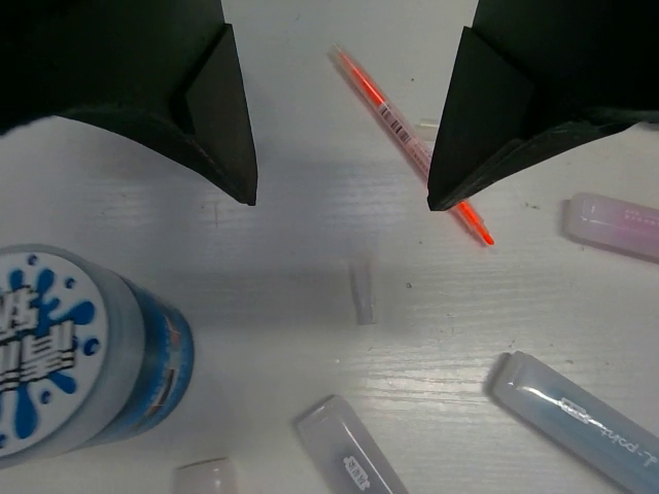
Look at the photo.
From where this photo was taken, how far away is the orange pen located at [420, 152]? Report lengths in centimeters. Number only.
20.6
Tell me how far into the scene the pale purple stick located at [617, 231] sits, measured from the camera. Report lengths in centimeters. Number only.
18.7
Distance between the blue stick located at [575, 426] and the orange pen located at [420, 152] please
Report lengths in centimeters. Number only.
13.7
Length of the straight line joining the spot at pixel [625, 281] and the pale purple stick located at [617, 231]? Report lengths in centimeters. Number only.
2.4
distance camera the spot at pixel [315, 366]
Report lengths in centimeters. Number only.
17.7
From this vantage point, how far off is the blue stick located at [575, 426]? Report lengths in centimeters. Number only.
15.6
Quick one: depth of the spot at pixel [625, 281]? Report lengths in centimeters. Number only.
18.9
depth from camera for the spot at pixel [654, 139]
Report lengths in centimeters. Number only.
21.5
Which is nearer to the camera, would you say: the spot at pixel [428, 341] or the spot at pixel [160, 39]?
spot at pixel [160, 39]
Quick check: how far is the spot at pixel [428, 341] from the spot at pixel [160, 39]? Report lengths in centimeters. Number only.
15.7
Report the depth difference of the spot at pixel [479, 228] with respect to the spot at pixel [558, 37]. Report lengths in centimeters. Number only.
12.5
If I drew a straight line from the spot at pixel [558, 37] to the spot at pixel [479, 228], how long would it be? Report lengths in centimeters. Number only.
13.2
